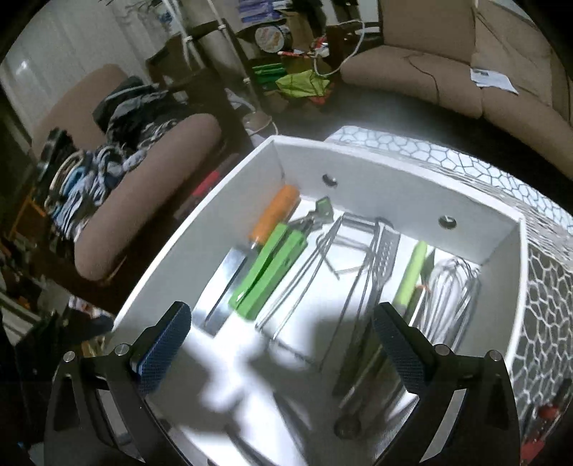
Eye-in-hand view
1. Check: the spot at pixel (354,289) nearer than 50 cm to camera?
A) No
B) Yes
B) Yes
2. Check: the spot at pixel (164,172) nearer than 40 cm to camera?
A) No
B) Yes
A) No
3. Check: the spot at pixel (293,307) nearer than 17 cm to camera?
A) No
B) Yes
A) No
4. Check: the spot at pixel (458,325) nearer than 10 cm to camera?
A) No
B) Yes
A) No
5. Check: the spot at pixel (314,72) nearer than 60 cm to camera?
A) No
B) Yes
A) No
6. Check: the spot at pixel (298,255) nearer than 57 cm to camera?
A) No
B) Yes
B) Yes
